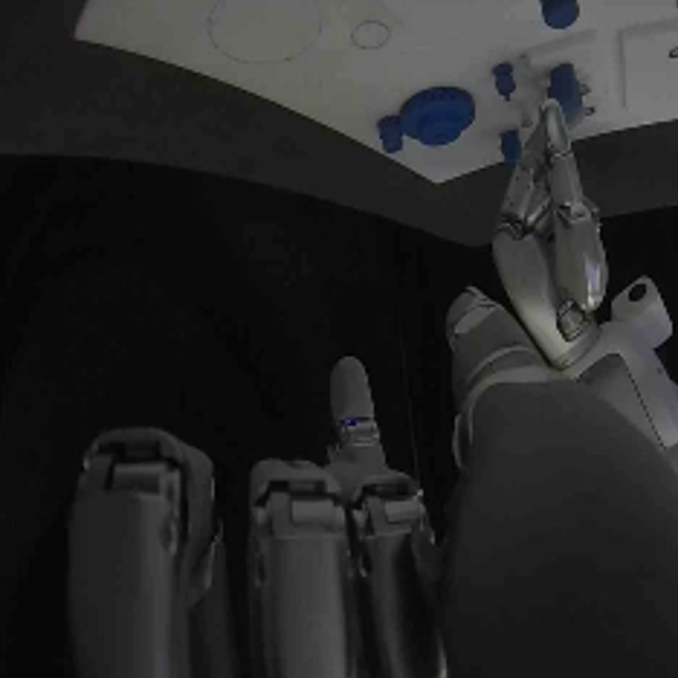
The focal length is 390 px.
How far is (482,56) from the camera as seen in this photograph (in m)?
0.238

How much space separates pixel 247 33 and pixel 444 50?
125 mm

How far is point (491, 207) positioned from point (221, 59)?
0.464m

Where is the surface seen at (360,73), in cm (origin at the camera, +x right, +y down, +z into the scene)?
(0.8, -14.9, 25.7)

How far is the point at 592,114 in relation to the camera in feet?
0.926

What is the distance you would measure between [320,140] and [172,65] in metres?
0.151

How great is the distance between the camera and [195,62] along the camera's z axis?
220 millimetres

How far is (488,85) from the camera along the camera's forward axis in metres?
0.271

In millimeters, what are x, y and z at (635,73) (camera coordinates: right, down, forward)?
(208, -177, 217)

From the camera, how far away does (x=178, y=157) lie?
1.071ft

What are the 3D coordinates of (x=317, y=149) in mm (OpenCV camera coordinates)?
(-25, -142, 358)

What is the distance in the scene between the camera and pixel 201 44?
20.7 cm

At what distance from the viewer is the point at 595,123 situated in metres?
0.303

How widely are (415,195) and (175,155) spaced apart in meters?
0.303

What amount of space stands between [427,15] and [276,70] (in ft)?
0.330

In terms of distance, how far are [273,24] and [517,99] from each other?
0.202 m

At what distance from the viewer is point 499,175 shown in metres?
0.452

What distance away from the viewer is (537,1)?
0.174 metres
